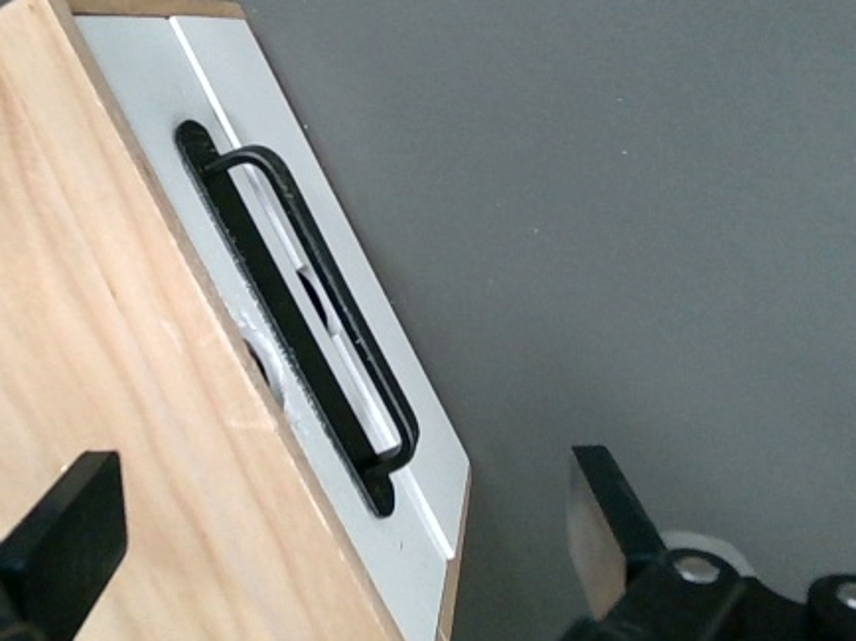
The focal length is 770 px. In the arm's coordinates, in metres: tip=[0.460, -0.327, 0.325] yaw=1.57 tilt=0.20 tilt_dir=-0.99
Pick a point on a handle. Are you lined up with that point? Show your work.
Handle: at (375, 466)
Where the gripper would land: (466, 204)
Offset right in the image ≈ -0.032 m
Offset up in the image ≈ -0.097 m
Image right, in the arm's axes = (cos(yaw), sin(yaw)) = (cos(1.57), sin(1.57)) = (0.001, 1.000)
Image up, in the arm's axes = (-sin(yaw), cos(yaw)) = (-1.000, 0.001)
Move = offset right * image right + offset up * image up = -0.032 * (0.001, 1.000) + (-0.097) * (-1.000, 0.001) = (0.097, -0.032) m
Goal = tip + move = (0.460, -0.327) + (0.097, -0.032) = (0.557, -0.359) m
Distance to move = sqrt(0.097^2 + (-0.032)^2) = 0.102 m
Lined up (within 0.02 m)? 0.102 >= 0.02, so no
